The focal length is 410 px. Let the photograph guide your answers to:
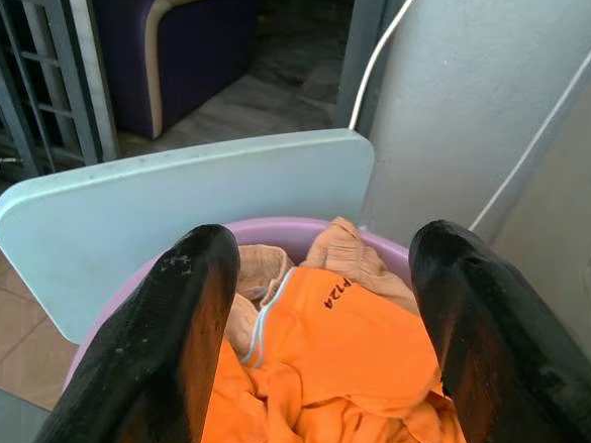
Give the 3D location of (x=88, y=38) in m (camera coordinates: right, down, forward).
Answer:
(-0.532, -0.470, 1.051)

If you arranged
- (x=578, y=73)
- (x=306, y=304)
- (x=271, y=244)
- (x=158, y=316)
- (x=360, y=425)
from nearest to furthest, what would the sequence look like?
(x=158, y=316)
(x=360, y=425)
(x=306, y=304)
(x=271, y=244)
(x=578, y=73)

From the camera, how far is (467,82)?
2.523 feet

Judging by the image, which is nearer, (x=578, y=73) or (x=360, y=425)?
(x=360, y=425)

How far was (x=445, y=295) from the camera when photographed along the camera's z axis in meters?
0.083

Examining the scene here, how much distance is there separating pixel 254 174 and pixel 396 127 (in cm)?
54.7

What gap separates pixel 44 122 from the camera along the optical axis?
1.122 m

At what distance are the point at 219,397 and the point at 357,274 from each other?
0.471 ft

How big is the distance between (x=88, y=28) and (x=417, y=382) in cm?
114.5

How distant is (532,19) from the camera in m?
0.675

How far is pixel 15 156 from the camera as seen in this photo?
1.160 meters

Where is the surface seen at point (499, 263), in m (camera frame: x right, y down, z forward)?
(0.037, 0.008, 0.074)

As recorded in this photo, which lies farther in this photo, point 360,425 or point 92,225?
point 92,225

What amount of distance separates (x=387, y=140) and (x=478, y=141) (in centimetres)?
18.3

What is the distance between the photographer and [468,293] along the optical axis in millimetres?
72

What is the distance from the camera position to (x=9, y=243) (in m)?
0.328

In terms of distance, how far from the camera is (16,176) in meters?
1.186

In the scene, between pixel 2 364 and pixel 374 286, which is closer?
pixel 374 286

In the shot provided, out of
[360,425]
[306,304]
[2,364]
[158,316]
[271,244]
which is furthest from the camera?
[2,364]

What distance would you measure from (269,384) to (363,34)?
63.0 centimetres

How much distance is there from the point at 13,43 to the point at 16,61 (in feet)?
0.134

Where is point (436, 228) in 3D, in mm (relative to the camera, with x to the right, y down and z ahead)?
(34, 2, 98)

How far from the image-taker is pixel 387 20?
696 mm
